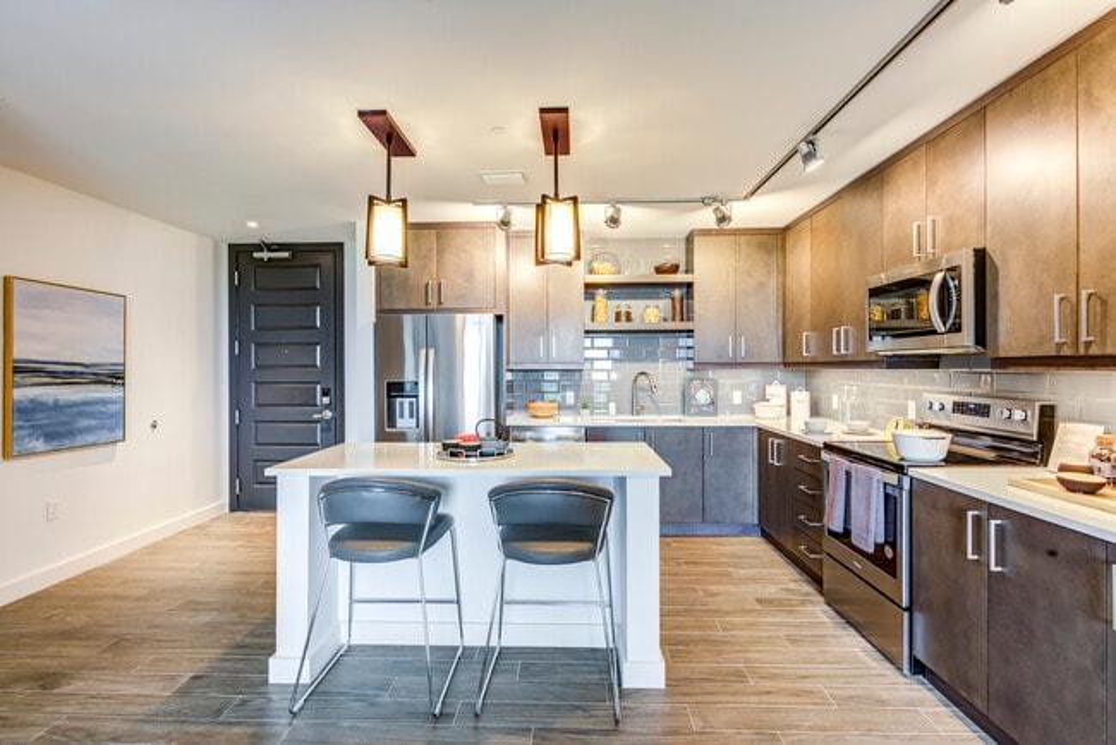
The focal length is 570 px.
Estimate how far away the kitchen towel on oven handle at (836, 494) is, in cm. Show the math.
Edges: (836, 455), (835, 533)
Physical span ≈ 39.7 cm
Apparent span = √((836 - 835)² + (533 - 455)²) = 78 px
Depth = focal length · physical span / apparent span = 570 · 39.7 / 78 = 290.1 cm
